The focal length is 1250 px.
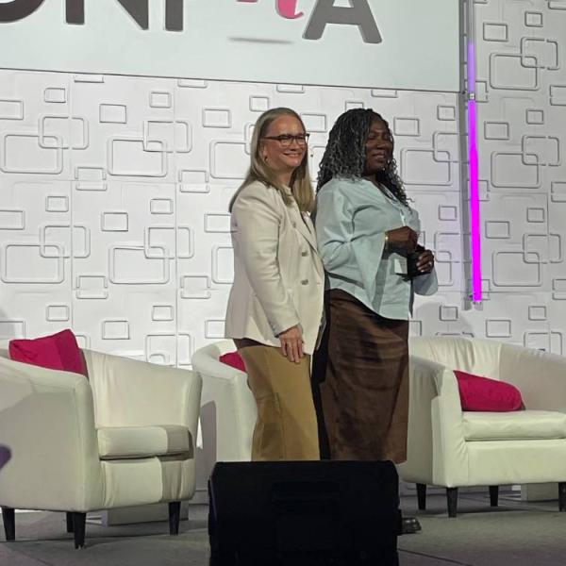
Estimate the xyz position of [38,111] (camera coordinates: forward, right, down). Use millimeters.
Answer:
(5617, -1103, -772)

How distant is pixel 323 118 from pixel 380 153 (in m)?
1.90

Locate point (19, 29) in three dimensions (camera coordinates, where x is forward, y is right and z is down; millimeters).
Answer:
(5602, -1185, -1138)

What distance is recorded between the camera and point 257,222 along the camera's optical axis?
376cm

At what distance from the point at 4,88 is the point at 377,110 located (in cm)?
179

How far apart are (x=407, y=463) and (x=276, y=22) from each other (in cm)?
220

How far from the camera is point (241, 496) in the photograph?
2990 millimetres

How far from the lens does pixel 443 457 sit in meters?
5.02

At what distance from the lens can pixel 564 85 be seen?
6383 mm

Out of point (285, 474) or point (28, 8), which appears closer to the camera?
point (285, 474)

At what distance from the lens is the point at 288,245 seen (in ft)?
12.5

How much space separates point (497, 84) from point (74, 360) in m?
2.64

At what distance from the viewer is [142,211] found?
573 cm

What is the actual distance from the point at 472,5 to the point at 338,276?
8.70 feet

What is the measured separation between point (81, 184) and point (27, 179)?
0.24 m

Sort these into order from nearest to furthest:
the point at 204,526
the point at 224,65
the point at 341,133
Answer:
the point at 341,133 < the point at 204,526 < the point at 224,65

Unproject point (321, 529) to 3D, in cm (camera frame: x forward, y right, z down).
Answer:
(302, 9, 60)

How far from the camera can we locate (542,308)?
6.28 m

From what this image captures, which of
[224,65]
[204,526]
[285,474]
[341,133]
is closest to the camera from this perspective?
[285,474]

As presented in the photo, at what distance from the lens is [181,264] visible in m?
5.78

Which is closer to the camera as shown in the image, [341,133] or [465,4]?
[341,133]

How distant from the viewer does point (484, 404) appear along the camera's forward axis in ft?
17.4
